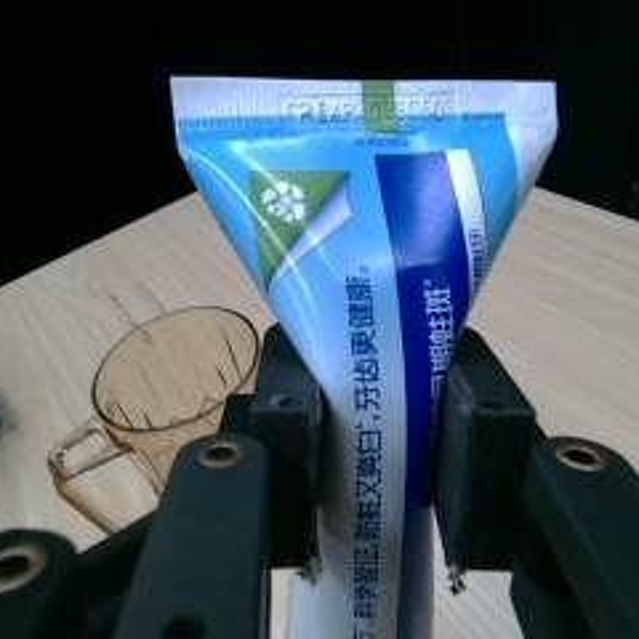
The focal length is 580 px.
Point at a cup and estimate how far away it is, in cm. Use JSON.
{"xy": [179, 363], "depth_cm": 29.3}
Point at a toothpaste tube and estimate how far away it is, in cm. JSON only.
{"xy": [363, 179], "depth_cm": 8.3}
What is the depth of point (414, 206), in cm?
8.3
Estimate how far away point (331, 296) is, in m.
0.083
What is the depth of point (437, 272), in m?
0.083
